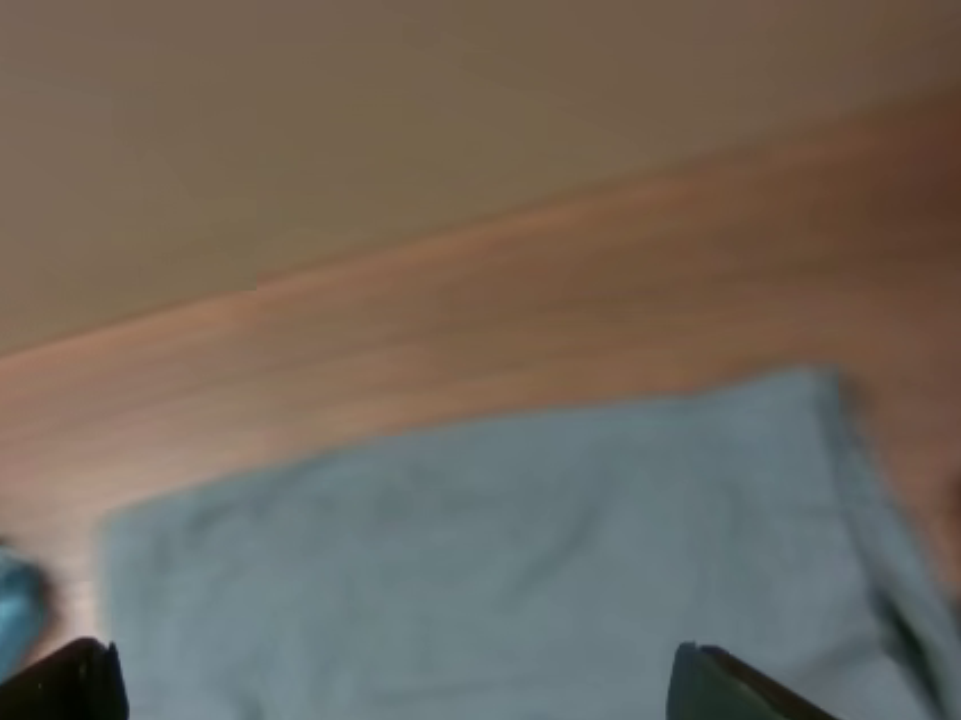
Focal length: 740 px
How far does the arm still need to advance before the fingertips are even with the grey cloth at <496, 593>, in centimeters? approx. 29 centimeters
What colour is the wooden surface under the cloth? The wooden surface is brown.
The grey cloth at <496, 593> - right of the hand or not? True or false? true
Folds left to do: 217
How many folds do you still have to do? 217 folds
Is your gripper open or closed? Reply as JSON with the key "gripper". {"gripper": "open"}
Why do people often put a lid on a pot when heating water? A lid keeps the heat in, so the water boils sooner.
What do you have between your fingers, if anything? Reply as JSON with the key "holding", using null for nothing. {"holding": null}
